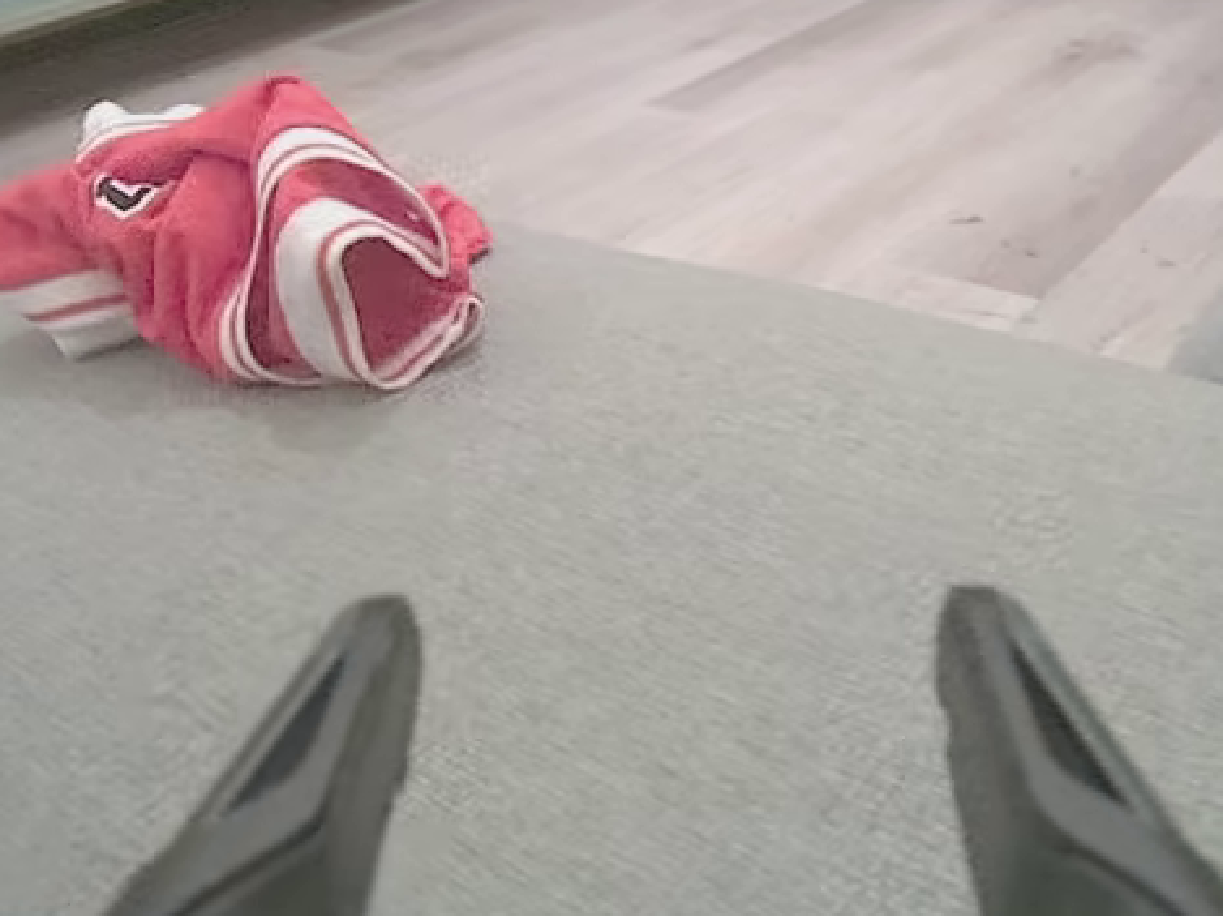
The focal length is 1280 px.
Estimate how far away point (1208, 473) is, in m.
0.339
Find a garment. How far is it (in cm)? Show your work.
Pixel: (241, 233)
Edges: (217, 381), (229, 94)
Apparent size = sqrt((229 - 217)**2 + (381 - 94)**2) = 287 px
Actual size ~ 9.2 cm
Distance from the camera = focal length * actual size / apparent size = 1280 * 9.2 / 287 = 41.0 cm
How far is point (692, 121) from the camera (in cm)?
175.9
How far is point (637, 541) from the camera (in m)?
0.323
